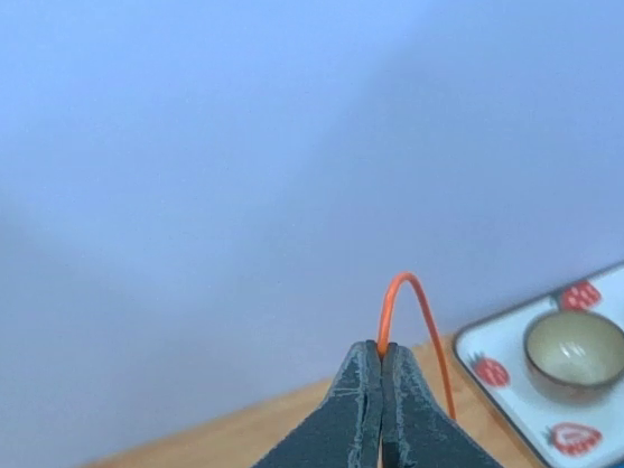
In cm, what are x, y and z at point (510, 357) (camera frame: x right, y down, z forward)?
(26.0, 16.2, 92.3)

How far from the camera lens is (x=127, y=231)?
2.332 ft

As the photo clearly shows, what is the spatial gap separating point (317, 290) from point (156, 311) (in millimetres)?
182

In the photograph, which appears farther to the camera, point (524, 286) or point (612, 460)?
point (524, 286)

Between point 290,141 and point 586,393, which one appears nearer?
point 290,141

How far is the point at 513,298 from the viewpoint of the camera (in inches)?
38.85

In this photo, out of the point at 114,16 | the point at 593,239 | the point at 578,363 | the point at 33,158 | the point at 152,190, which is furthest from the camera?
the point at 593,239

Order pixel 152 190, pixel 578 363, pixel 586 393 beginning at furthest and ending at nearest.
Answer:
pixel 578 363
pixel 586 393
pixel 152 190

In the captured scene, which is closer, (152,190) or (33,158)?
(33,158)

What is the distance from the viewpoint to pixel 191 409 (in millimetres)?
878

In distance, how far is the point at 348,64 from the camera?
0.697 m

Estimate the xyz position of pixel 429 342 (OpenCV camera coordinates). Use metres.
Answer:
(0.161, 0.147, 0.967)

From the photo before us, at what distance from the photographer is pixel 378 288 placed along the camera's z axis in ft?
2.874

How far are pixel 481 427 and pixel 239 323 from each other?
31.5 centimetres

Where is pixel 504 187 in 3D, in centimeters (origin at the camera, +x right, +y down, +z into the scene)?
(23.4, -5.6, 86.2)

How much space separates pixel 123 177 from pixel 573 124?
20.17 inches

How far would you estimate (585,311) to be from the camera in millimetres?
896

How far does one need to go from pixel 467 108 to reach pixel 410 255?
193 mm

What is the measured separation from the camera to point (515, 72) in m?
0.772

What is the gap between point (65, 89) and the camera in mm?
620

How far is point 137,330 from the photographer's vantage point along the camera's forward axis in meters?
0.783

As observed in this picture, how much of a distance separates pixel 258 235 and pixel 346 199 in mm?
102

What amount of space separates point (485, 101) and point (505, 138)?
62mm
